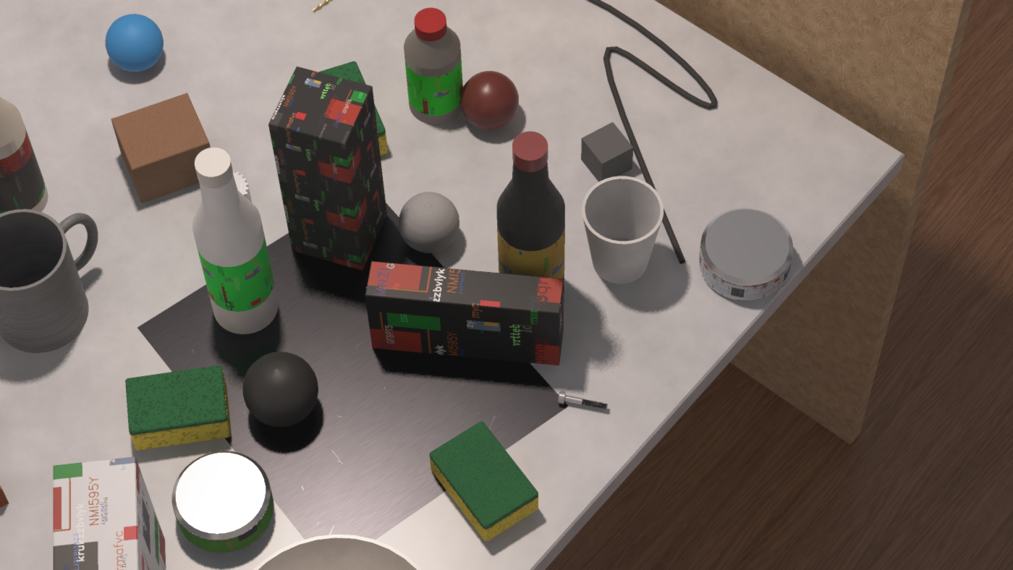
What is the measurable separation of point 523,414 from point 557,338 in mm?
76

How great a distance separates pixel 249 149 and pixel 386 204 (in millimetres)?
151

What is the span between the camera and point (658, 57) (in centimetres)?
213.3

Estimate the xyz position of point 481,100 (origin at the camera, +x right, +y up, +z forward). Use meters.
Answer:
(-0.024, 0.176, 2.046)

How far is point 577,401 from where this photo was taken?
1919 millimetres

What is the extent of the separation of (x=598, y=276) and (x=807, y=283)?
1.574ft

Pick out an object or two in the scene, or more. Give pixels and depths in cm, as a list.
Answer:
- cup (621, 221): 199.8 cm
- block (606, 152): 202.9 cm

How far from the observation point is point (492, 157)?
2072 mm

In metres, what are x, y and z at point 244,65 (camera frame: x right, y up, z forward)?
(-0.261, 0.218, 2.136)

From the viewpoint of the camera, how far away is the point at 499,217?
186.7 cm

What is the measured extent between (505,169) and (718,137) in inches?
8.22

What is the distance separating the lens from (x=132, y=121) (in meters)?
2.031

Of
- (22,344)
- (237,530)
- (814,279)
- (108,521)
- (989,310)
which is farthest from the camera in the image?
(989,310)

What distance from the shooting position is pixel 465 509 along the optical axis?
1856 mm

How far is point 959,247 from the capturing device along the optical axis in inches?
108.16

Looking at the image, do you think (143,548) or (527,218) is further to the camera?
(527,218)

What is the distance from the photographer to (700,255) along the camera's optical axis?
198.1 cm

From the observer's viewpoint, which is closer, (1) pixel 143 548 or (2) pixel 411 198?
(1) pixel 143 548
